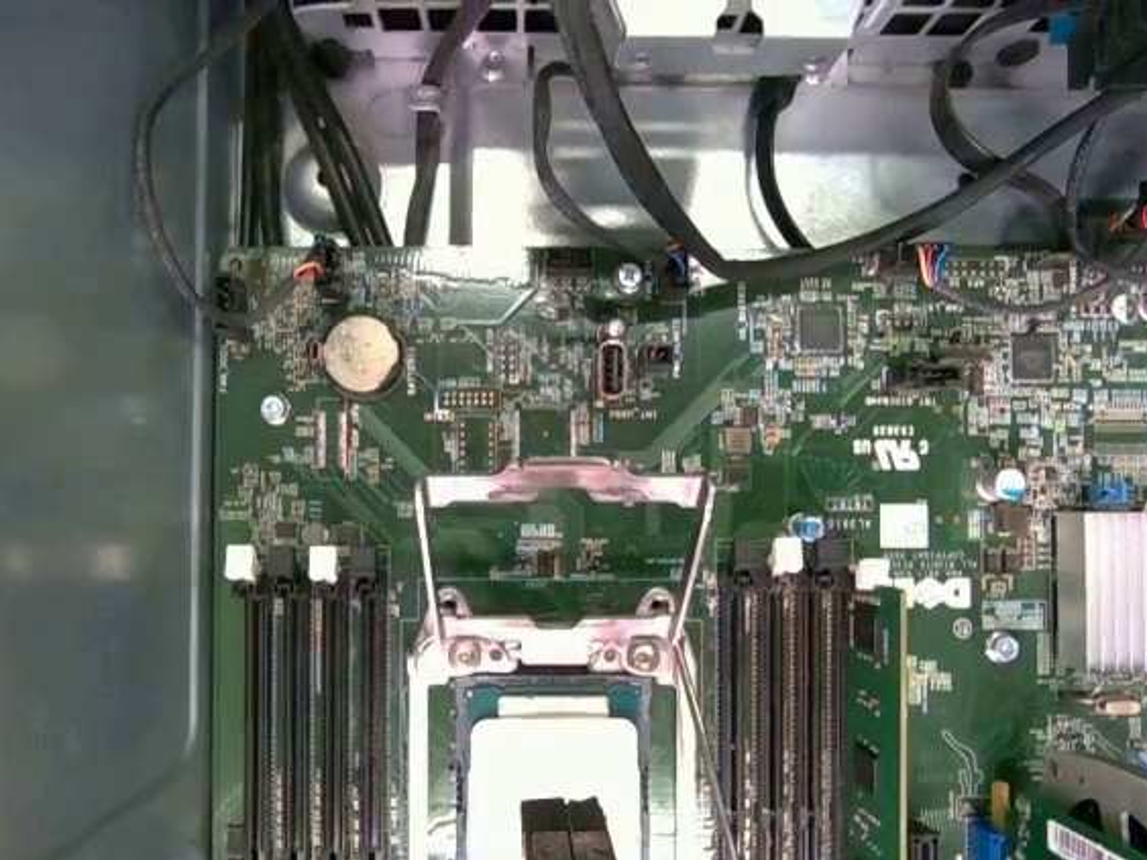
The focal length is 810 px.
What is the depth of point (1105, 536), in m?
0.21
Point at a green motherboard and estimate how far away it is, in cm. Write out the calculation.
Pixel: (828, 473)
Opposite edges: (216, 605), (1066, 616)
Size in the image = sqrt((1066 - 216)^2 + (616 - 605)^2) = 850 px
True size: about 22.6 cm
Depth = focal length * true size / size in the image = 810 * 22.6 / 850 = 21.5 cm
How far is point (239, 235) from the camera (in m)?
0.23
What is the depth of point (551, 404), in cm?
21.6
